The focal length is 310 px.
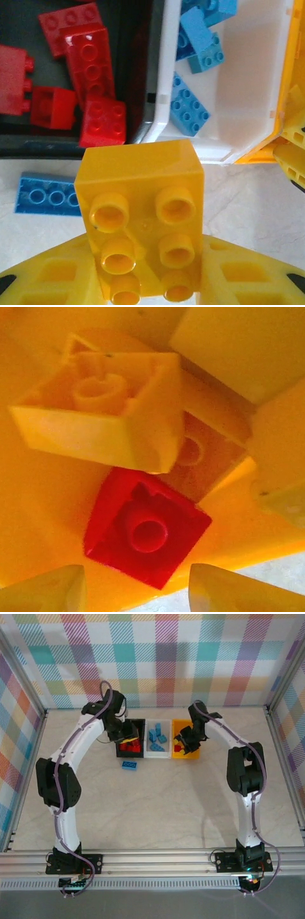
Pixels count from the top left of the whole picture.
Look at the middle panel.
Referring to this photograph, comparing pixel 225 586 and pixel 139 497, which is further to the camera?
pixel 139 497

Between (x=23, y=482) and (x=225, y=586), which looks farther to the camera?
(x=23, y=482)

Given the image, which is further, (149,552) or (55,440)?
(149,552)

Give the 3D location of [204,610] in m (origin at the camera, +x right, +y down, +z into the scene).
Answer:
(0.012, 0.036, 0.074)

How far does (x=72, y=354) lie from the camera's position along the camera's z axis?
0.089 metres

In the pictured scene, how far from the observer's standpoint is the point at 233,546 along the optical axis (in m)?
0.105

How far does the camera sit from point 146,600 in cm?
11.8

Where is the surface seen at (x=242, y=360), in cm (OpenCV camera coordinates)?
(2.5, -2.7, 8.7)

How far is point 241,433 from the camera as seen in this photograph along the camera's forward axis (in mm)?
93

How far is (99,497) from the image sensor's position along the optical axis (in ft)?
0.378

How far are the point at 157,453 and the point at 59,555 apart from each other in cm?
5.4

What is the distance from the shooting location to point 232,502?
0.365 feet

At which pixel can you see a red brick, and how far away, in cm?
[147, 525], 10.3 cm

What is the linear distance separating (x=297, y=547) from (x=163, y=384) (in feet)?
0.206

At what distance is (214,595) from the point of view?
0.070 meters

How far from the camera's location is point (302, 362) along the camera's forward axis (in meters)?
0.082

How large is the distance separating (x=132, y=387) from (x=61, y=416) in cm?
2.1

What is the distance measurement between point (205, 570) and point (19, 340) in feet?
0.359
